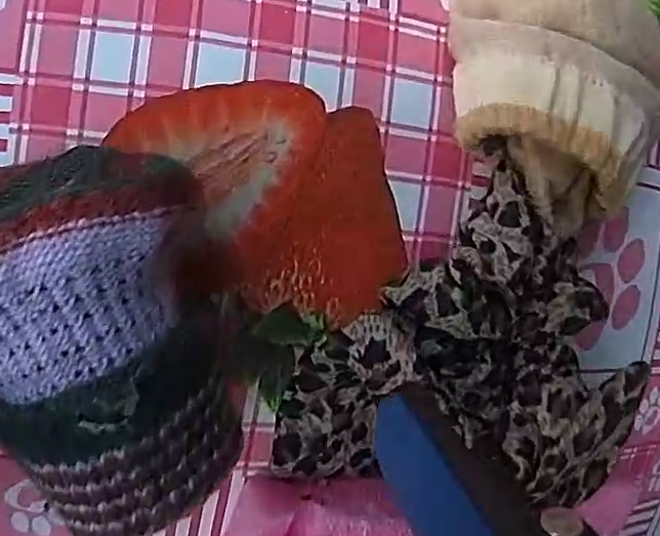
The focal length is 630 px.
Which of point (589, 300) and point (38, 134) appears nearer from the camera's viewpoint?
point (38, 134)

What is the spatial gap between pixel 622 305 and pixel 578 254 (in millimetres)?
31

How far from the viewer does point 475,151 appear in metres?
0.149

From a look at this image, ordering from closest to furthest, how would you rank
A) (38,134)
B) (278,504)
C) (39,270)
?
(39,270)
(38,134)
(278,504)

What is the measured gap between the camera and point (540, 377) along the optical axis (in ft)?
0.536

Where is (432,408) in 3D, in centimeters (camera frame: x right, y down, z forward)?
(1.9, 2.5, 11.0)

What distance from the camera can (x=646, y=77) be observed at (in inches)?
5.40

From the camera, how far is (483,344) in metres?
0.155

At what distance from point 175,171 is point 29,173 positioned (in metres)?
0.027

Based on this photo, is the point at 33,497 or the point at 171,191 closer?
the point at 171,191

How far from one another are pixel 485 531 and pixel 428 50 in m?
0.121

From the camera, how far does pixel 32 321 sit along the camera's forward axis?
0.308 ft

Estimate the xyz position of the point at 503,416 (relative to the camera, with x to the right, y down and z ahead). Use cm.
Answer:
(4.8, 3.9, 16.1)

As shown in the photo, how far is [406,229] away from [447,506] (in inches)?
3.43

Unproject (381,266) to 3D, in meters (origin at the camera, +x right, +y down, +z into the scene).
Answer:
(0.014, 0.000, 0.167)

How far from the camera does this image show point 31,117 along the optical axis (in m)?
0.128

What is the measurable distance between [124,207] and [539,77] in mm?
93

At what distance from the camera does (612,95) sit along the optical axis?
132mm

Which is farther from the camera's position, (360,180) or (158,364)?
(360,180)

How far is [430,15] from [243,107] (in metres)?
0.058

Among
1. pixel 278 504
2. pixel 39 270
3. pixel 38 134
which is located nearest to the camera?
pixel 39 270

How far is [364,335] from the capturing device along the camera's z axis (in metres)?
0.141

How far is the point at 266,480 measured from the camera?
163 millimetres
